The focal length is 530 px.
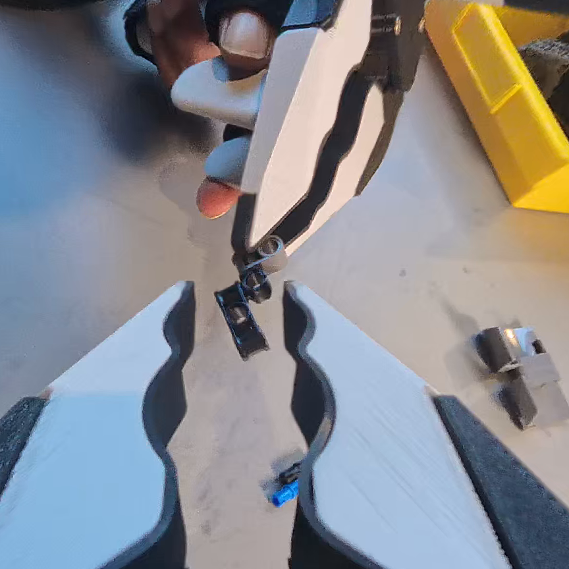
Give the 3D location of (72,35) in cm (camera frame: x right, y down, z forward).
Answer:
(-10.3, -11.8, 26.2)

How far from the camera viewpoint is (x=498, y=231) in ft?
1.176

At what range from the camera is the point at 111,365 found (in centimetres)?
9.8

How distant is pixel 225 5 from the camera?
17.7cm

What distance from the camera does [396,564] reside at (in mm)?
64

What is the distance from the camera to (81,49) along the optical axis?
0.261 meters

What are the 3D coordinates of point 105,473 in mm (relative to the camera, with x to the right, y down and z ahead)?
(-27, 28, 74)

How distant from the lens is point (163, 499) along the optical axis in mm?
71

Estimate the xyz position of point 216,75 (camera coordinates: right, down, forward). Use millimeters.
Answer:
(-23, -67, 182)

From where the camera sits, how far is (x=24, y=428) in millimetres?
82

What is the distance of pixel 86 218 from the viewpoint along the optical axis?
8.40 inches

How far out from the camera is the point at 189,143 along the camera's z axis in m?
0.264
